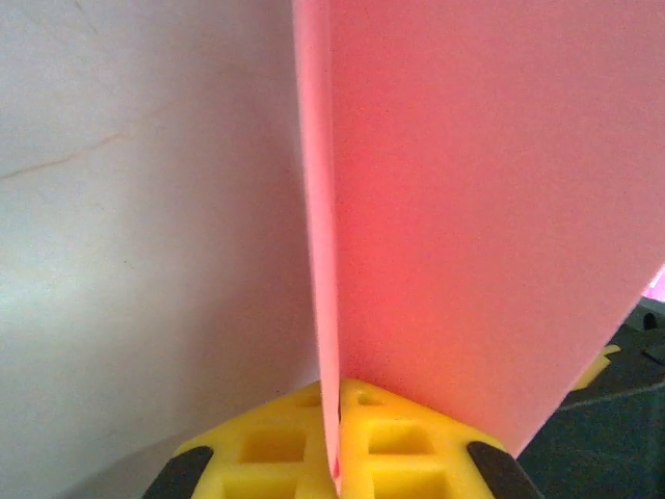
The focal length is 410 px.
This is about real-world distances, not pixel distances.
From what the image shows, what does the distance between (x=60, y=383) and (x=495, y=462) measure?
72 millimetres

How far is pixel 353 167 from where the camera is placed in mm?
70

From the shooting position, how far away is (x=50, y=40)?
6.3cm

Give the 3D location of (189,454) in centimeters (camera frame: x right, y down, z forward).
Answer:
(-2.2, 3.2, 6.3)

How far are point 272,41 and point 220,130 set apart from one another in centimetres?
2.4

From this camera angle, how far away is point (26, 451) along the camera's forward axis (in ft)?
0.22

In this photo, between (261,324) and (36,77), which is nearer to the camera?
(36,77)

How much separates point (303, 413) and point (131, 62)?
0.07 meters

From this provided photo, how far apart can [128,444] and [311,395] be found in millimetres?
37

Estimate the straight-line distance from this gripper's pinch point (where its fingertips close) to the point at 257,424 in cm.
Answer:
2.7

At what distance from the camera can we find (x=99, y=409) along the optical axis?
7.5 cm

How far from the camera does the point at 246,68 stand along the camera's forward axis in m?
0.09

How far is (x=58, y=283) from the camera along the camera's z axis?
68 mm

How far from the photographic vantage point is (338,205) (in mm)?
75

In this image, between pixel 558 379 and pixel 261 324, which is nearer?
pixel 558 379

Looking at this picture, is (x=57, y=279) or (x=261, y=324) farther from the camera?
(x=261, y=324)

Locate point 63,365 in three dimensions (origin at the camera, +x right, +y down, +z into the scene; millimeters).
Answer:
(-47, 20, 70)

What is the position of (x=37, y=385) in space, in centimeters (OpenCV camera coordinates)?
(-5.0, 2.3, 6.8)

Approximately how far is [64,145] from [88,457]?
56mm

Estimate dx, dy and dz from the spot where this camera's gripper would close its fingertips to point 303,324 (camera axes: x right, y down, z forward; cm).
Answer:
(-0.9, -1.5, 1.2)

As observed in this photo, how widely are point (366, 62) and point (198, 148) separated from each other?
0.04 meters

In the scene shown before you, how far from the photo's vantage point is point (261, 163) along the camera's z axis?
0.09 m

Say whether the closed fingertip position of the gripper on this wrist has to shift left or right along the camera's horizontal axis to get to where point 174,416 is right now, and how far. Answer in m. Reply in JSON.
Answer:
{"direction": "left", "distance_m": 0.035}

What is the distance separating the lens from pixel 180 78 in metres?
0.08
